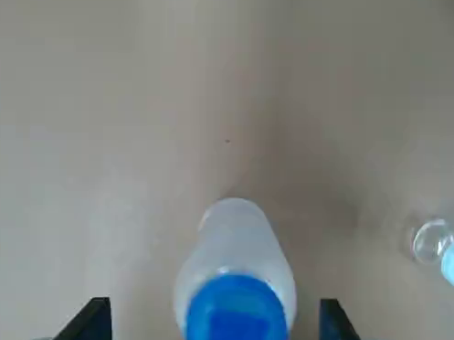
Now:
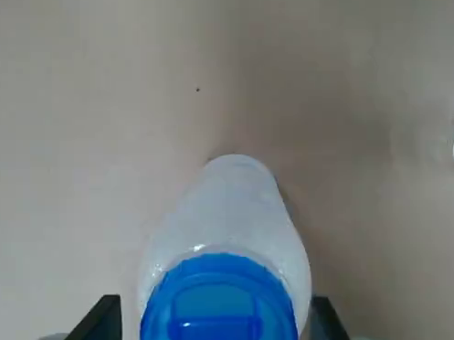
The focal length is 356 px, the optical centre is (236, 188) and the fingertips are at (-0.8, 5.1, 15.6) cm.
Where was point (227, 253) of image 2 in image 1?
[246, 275]
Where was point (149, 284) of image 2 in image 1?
[191, 289]
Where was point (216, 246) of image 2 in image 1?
[239, 269]
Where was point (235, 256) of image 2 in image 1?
[251, 277]
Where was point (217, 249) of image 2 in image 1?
[239, 272]
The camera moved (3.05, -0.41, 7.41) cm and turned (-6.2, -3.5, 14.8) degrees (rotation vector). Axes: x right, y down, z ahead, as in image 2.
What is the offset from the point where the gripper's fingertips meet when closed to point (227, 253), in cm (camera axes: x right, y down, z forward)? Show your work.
In image 1: (246, 275)
Lens distortion: small
Corrected for the turn = (246, 275) rotated by (6.2, 3.5, -14.8) degrees = (284, 228)
Parallax in x = 284 − 227 = 57 px
Pixels from centre = 284 − 236 = 48 px
Depth = (focal length × move right − pixels from centre × move ahead) ÷ parallax = (356 × 3.05 − 48 × 7.41) ÷ 57 = (1085.8 − 355.68) ÷ 57 = 730.12 ÷ 57 = 12.8 cm
Right of the camera = (x − centre x) × depth ÷ focal length = (227 − 236) × 12.8 ÷ 356 = -0.3 cm
Down from the camera = (y − centre y) × depth ÷ focal length = (253 − 188) × 12.8 ÷ 356 = 2.3 cm
From the fingertips = (right, down, depth) − fingertips = (-0.3, 2.3, 12.8) − (-0.8, 5.1, 15.6) = (0.5, -2.8, -2.8) cm
Between the fingers? no
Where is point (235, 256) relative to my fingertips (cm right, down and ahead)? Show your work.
In image 1: (251, 277)
Lens distortion: small
Corrected for the turn = (251, 277) rotated by (6.2, 3.5, -14.8) degrees = (289, 228)
Parallax in x = 289 − 235 = 54 px
Pixels from centre = 289 − 236 = 53 px
Depth = (focal length × move right − pixels from centre × move ahead) ÷ parallax = (356 × 3.05 − 53 × 7.41) ÷ 54 = (1085.8 − 392.73) ÷ 54 = 693.07 ÷ 54 = 12.8 cm
Right of the camera = (x − centre x) × depth ÷ focal length = (235 − 236) × 12.8 ÷ 356 = 0.0 cm
Down from the camera = (y − centre y) × depth ÷ focal length = (256 − 188) × 12.8 ÷ 356 = 2.4 cm
From the fingertips = (right, down, depth) − fingertips = (0.0, 2.4, 12.8) − (-0.8, 5.1, 15.6) = (0.8, -2.7, -2.8) cm
Between the fingers? no
